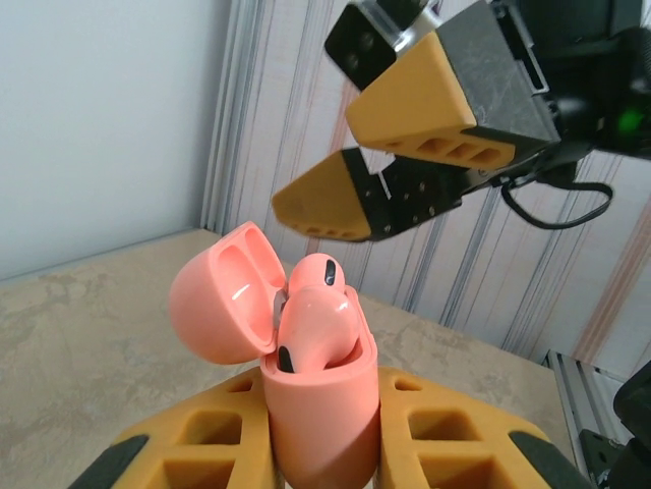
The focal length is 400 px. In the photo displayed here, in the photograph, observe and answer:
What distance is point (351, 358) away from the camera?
7.2 cm

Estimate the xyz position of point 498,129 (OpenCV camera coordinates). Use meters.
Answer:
(0.058, -0.037, 0.129)

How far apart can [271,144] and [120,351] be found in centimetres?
51.5

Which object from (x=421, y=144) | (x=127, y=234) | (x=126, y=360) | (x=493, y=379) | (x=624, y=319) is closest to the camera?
(x=421, y=144)

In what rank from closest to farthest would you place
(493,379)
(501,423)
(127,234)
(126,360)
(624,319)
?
(501,423), (126,360), (493,379), (624,319), (127,234)

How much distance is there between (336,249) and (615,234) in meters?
0.475

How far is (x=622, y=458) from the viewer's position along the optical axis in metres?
0.391

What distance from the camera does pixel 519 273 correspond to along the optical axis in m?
0.682

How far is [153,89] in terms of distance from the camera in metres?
0.724

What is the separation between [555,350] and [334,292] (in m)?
0.755

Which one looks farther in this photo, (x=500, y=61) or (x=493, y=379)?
(x=493, y=379)

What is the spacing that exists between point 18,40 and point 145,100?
22.0cm

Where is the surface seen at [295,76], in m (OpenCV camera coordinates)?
(-0.051, -0.321, 0.772)

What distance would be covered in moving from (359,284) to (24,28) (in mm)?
660

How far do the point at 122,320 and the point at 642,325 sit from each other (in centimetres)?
77.6

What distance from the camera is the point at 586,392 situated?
583 millimetres

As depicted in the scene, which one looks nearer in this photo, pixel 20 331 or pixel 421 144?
pixel 421 144

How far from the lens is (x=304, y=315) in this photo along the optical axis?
0.071 m

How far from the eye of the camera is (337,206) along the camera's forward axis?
243 millimetres

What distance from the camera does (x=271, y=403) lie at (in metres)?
0.068

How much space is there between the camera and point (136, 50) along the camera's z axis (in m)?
0.666

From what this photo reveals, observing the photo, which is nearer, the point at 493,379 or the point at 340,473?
the point at 340,473

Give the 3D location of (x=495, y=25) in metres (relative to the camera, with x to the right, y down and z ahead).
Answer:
(0.063, -0.078, 0.141)
